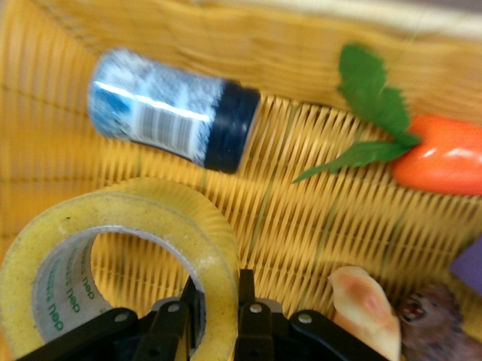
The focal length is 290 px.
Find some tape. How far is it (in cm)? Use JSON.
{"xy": [151, 225], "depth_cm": 12.1}
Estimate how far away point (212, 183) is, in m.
0.194
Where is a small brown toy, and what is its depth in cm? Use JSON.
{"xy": [429, 320], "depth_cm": 16.9}
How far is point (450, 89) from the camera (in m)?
0.138
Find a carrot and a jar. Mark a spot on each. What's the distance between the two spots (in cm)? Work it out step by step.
Carrot: pixel (440, 162), depth ≈ 14.6 cm
Jar: pixel (174, 113), depth ≈ 13.8 cm
Offset across the image ≈ 13.5 cm
Depth offset = 14.6 - 13.8 = 0.8 cm
Distance = √(offset across the image² + depth offset²) = √(13.5² + 0.8²) = 13.5 cm
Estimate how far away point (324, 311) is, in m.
0.203
